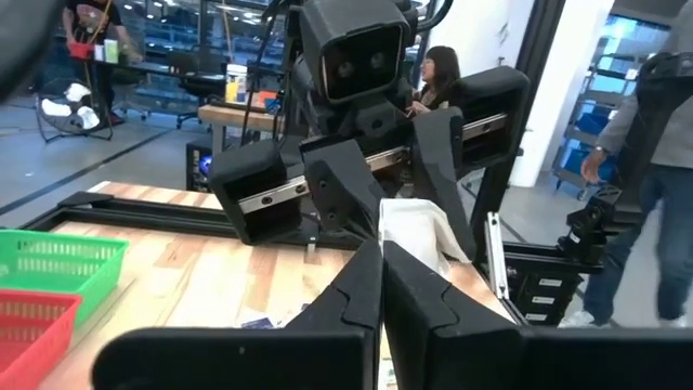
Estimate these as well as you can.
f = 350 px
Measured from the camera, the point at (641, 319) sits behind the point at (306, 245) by 1424 mm.
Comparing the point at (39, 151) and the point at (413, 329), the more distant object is the point at (39, 151).
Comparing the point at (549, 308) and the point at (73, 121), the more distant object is the point at (73, 121).
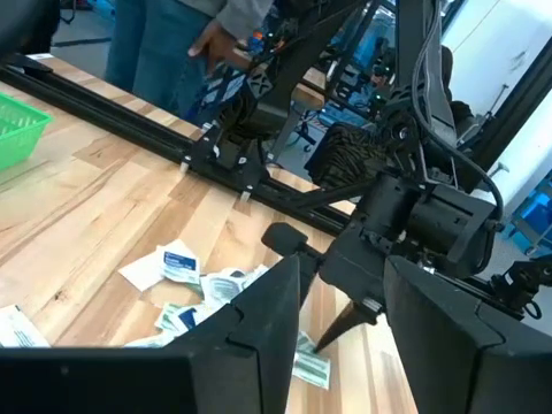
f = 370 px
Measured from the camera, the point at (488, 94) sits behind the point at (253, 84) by 3220 mm.
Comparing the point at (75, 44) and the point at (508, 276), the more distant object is the point at (75, 44).
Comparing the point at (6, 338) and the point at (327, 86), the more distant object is the point at (327, 86).
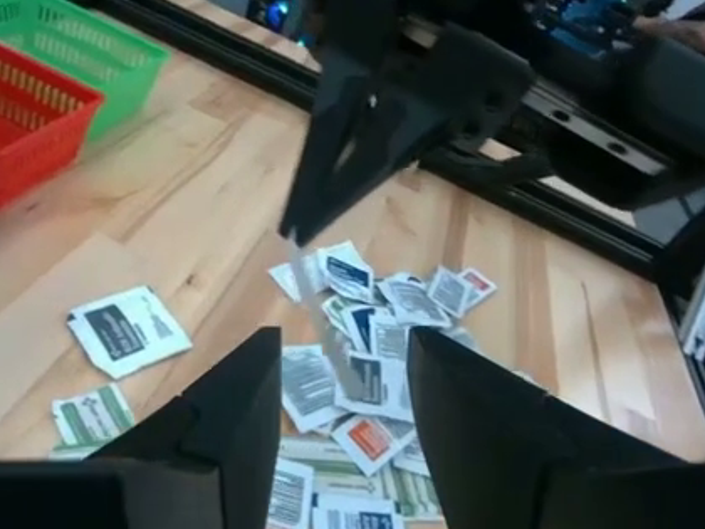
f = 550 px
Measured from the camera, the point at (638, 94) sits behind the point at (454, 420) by 65 mm.
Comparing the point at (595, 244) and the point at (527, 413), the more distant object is the point at (595, 244).
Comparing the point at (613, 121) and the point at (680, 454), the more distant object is the point at (680, 454).
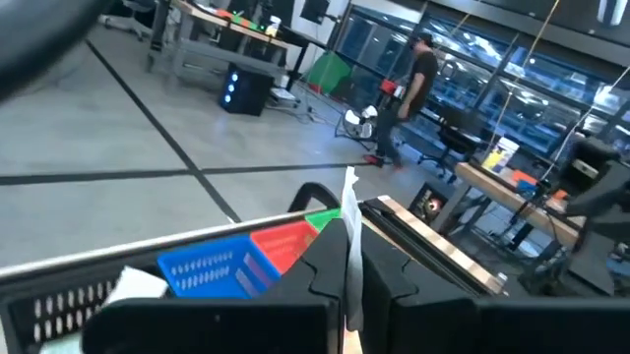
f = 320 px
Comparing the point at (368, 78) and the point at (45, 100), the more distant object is the point at (368, 78).
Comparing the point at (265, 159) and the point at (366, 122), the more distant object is the point at (366, 122).
